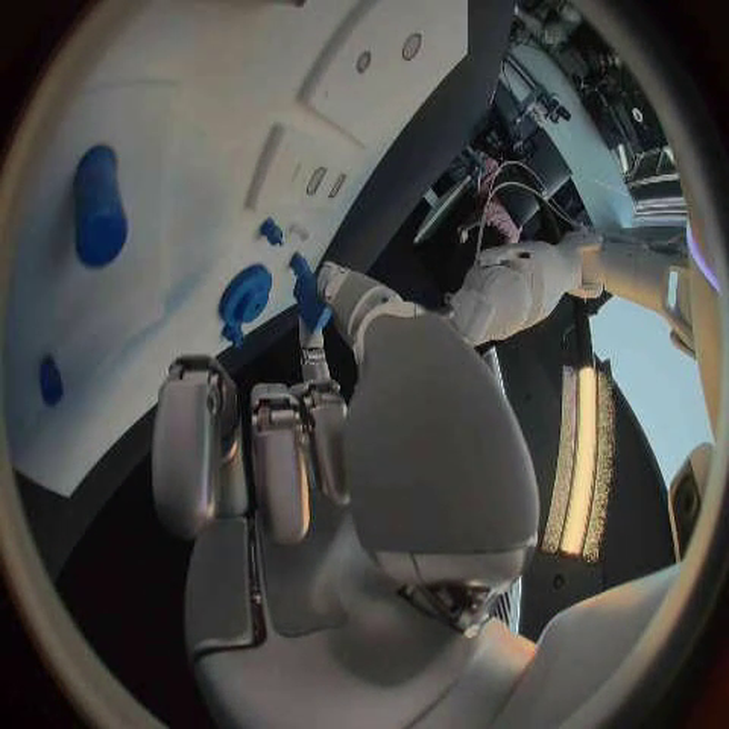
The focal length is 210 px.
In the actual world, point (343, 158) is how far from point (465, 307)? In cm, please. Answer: 19
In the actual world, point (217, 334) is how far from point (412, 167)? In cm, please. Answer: 36
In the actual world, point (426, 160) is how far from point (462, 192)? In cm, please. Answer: 122
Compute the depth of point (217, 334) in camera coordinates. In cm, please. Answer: 19
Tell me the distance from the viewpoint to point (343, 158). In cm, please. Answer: 15
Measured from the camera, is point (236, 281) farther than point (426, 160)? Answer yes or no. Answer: No
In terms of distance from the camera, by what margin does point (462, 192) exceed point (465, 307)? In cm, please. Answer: 89
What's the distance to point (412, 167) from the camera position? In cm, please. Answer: 29
